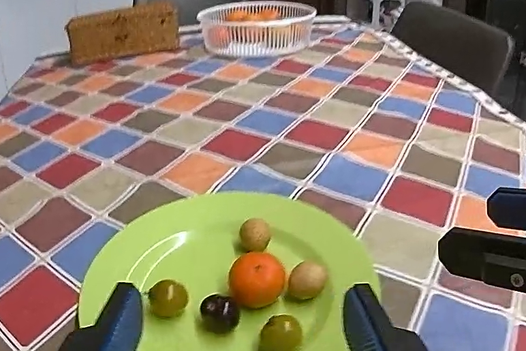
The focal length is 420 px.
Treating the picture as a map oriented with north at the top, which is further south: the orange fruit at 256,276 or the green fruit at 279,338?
The green fruit
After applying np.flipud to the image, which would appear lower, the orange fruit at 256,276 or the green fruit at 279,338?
The orange fruit
